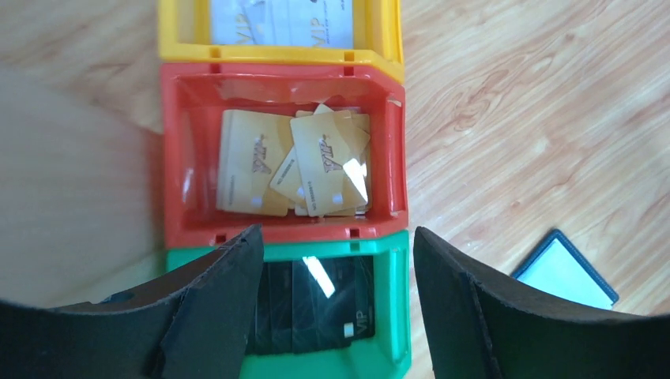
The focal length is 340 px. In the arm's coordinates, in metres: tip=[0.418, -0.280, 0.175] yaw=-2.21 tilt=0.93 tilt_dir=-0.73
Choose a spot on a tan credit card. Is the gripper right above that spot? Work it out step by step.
Tan credit card: at (257, 141)
Going straight down, the gripper lands at: (322, 222)
Error right in the image ≈ -0.052 m
Error up in the image ≈ 0.065 m
Image right, in the arm's axes = (cos(yaw), sin(yaw)) = (cos(-2.21), sin(-2.21)) = (-0.597, -0.803)
Image up, in the arm's axes = (-sin(yaw), cos(yaw)) = (0.803, -0.597)
Move = error right × image right + error up × image up = -0.052 × (-0.597, -0.803) + 0.065 × (0.803, -0.597) = (0.083, 0.003) m
New position = tip + move = (0.418, -0.280) + (0.083, 0.003) = (0.501, -0.277) m
Distance to move = √(0.083² + 0.003²) = 0.083 m
Lined up (within 0.02 m)? 0.083 ≥ 0.02, so no
